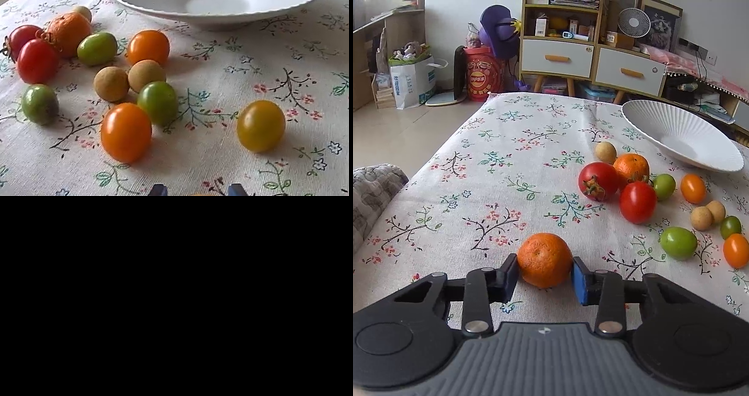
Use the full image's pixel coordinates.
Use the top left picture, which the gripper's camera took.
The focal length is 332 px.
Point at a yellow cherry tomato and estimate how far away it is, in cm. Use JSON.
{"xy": [261, 125], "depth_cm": 18.6}
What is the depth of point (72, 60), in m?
0.279
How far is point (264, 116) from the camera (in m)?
0.187
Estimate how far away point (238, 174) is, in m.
0.185
